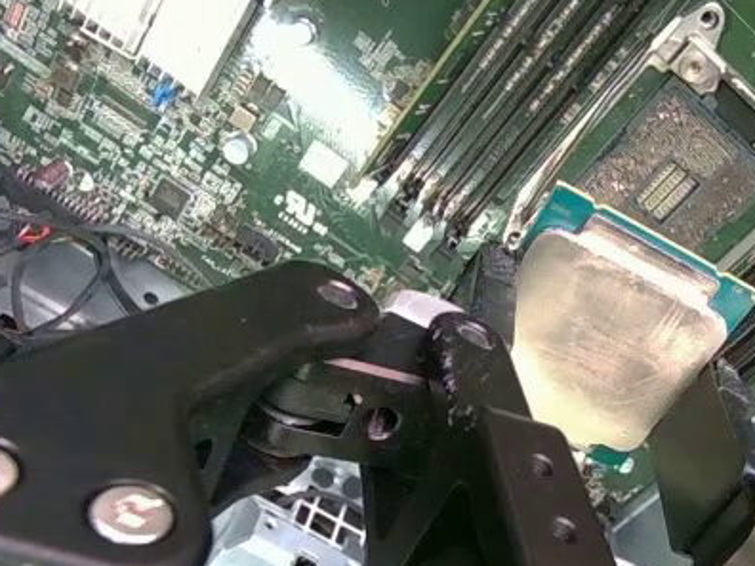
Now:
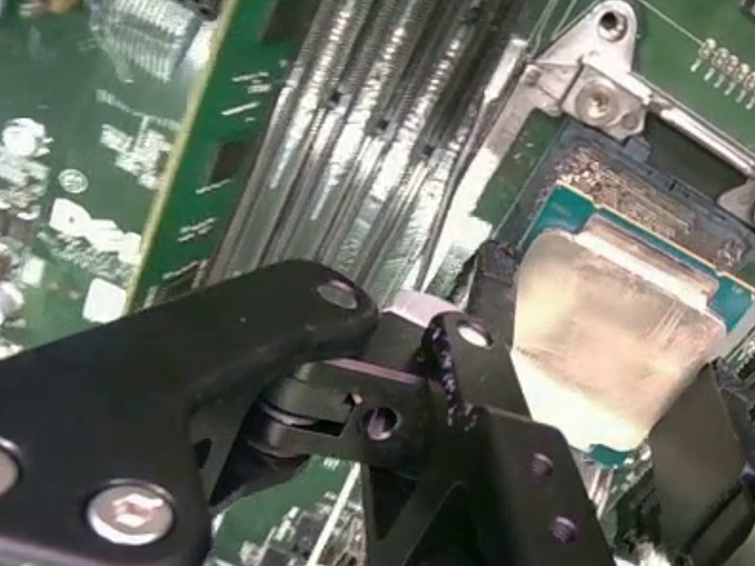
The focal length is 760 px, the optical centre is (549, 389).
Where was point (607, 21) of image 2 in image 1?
[706, 17]
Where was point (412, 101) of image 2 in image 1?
[574, 49]
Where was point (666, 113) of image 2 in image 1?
[733, 81]
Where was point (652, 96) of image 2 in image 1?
[727, 68]
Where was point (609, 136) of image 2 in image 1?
[694, 91]
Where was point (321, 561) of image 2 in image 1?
hidden
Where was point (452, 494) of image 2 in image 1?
on the gripper
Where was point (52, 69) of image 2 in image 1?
out of view
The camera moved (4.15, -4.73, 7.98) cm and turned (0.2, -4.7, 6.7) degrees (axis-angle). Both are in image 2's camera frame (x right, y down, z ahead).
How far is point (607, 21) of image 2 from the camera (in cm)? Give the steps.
Same point in image 1: (706, 17)
Lens distortion: small
Without the rotation = (706, 17) rotated by (-0.2, 4.7, -6.7) degrees = (726, -6)
Shift in x = 726 − 607 = 119 px
Pixels from centre = 726 − 549 = 177 px
Depth = (focal length × move right − pixels from centre × move ahead) ÷ shift = (760 × 4.15 − 177 × 7.98) ÷ 119 = (3154 − 1412.46) ÷ 119 = 1741.54 ÷ 119 = 14.6 cm
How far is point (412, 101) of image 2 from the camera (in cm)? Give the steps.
Same point in image 1: (574, 49)
Lens distortion: small
Without the rotation = (574, 49) rotated by (-0.2, 4.7, -6.7) degrees = (597, 47)
Shift in x = 597 − 412 = 185 px
Pixels from centre = 597 − 549 = 48 px
Depth = (focal length × move right − pixels from centre × move ahead) ÷ shift = (760 × 4.15 − 48 × 7.98) ÷ 185 = (3154 − 383.04) ÷ 185 = 2770.96 ÷ 185 = 15.0 cm
